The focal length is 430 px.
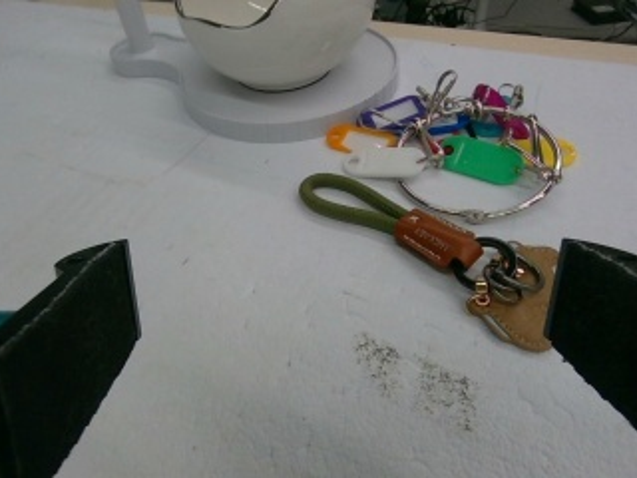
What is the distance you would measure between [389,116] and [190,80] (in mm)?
155

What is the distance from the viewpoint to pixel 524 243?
0.715 ft

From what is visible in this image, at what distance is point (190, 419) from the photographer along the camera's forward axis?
16.7 centimetres

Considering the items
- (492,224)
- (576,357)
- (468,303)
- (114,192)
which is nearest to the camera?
(576,357)

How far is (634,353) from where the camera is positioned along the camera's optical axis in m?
0.076

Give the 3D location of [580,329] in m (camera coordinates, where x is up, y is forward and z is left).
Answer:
(-0.018, 0.088, -0.051)

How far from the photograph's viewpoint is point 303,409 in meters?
0.168

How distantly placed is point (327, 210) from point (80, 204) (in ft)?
0.501

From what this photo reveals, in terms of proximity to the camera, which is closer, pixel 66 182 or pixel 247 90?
pixel 66 182

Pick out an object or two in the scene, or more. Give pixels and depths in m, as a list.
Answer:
- green loop keychain (371,212): 0.229 m
- tan fob (514,315): 0.186 m
- brown leather tag (432,239): 0.206 m

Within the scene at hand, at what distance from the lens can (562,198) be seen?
0.238 metres

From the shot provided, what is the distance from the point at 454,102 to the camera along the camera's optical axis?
28.5cm

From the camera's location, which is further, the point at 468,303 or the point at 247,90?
the point at 247,90

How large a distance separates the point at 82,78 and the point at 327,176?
0.877 feet

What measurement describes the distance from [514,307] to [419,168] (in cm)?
9.5

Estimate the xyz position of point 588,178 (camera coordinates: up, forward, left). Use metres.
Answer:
(0.034, 0.247, -0.149)

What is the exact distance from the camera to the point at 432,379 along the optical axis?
0.174m

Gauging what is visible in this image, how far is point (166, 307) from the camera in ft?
0.666
